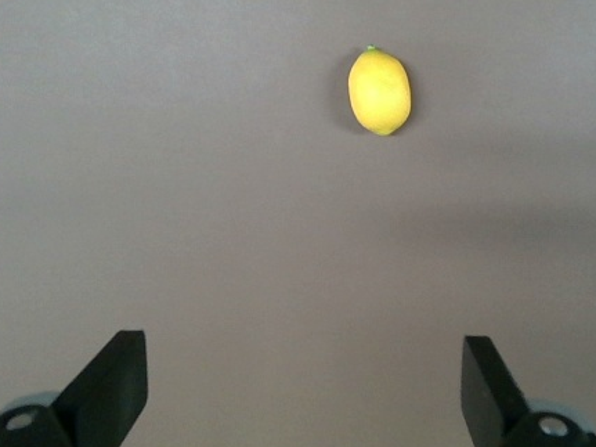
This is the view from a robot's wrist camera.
how much do we shift the wrist sideways to center the fingers on the lemon at (379, 87)
5.0 cm right
I need the approach-axis distance from the fingertips to the lemon at (379, 87).
about 37.6 cm
